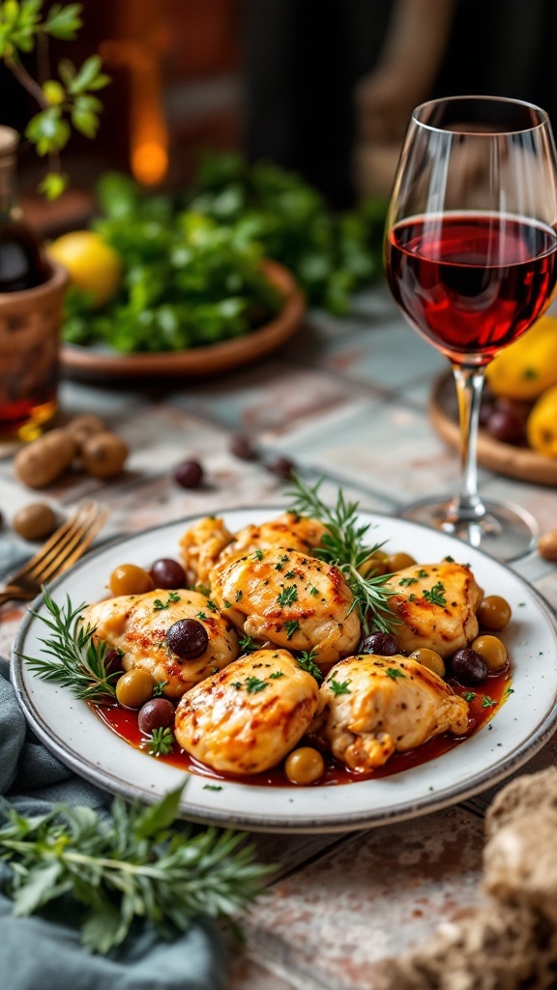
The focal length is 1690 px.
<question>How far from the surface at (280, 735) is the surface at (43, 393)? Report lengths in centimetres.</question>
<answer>~47.2 cm</answer>
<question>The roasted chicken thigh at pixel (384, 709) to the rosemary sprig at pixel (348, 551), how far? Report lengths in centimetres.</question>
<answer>~12.7 cm</answer>
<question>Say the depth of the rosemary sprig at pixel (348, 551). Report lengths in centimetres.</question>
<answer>~86.0 cm</answer>
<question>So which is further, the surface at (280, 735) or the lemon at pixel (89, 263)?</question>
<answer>the lemon at pixel (89, 263)</answer>
